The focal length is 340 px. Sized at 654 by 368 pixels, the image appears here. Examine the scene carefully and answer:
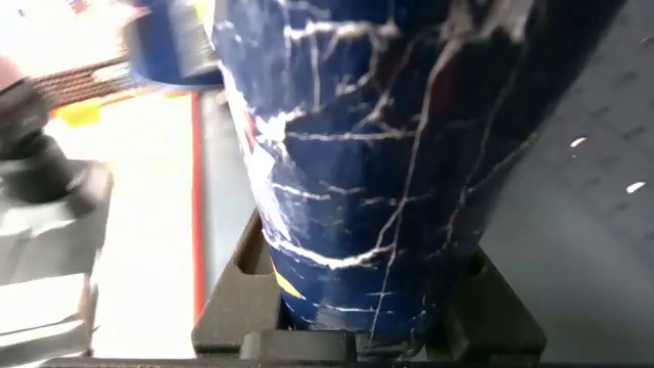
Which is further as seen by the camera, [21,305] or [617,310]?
[21,305]

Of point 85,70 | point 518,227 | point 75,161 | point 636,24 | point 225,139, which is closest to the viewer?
point 636,24

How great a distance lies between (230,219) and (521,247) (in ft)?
0.723

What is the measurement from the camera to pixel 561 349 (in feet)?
0.645

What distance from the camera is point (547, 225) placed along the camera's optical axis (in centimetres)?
24.6

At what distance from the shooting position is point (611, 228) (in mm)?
222

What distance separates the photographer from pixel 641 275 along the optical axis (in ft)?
0.691

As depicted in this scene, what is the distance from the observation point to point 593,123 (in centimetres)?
22.6

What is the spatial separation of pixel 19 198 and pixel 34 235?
0.056 m

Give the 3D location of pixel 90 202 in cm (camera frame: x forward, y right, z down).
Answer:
(44.9, -31.9, 2.6)

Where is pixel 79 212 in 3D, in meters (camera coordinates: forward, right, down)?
(0.435, -0.324, 0.038)

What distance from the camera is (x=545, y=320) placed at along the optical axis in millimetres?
207

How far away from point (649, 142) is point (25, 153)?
0.581 meters

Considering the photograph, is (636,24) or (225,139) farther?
(225,139)

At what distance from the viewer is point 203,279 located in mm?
236

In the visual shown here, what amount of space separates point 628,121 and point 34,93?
1.801ft

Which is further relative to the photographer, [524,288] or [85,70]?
[85,70]

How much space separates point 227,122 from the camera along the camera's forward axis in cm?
35.3

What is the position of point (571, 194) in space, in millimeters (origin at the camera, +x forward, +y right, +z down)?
(248, 184, 8)

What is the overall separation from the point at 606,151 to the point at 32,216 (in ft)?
1.956

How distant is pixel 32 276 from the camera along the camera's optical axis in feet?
1.227

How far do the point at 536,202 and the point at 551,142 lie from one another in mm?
49

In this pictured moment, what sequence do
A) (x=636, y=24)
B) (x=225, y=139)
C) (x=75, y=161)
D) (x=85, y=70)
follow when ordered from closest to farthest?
1. (x=636, y=24)
2. (x=225, y=139)
3. (x=75, y=161)
4. (x=85, y=70)
